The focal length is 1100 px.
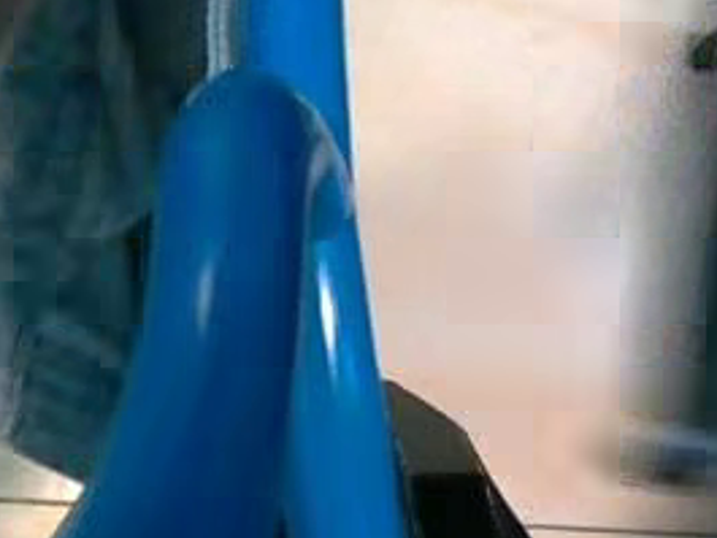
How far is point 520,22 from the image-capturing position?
3.642 ft

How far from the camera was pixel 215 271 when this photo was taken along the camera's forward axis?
64 mm

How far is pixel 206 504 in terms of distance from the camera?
0.218 feet

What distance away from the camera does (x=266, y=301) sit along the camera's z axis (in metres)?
0.06

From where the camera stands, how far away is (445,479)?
0.270ft

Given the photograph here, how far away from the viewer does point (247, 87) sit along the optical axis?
0.07m

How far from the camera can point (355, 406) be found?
2.82 inches

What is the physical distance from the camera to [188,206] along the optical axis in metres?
0.06

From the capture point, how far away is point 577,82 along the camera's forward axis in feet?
3.60
